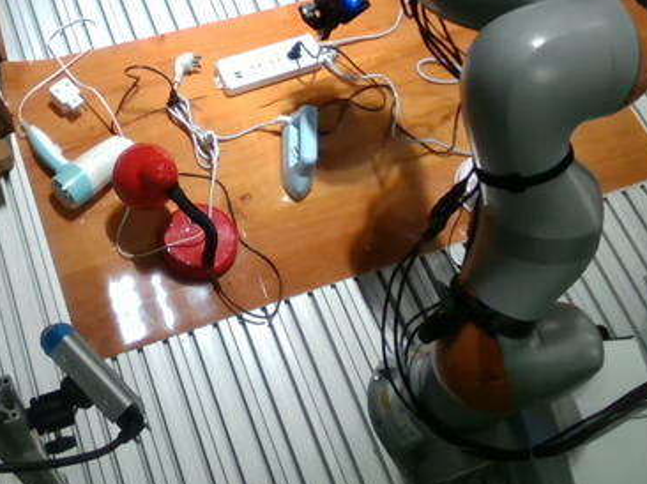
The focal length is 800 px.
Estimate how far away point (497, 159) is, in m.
0.849
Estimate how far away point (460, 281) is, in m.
0.973
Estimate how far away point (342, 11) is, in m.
1.351
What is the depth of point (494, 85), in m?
0.802
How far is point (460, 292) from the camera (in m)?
0.967
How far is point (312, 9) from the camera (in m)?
1.332
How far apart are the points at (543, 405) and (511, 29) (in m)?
0.458
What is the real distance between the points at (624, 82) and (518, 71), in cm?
11.5
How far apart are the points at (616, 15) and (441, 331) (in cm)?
41.3
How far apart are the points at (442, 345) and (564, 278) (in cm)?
16.5
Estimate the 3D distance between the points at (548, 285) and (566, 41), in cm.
28.2
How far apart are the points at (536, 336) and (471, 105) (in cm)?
29.9
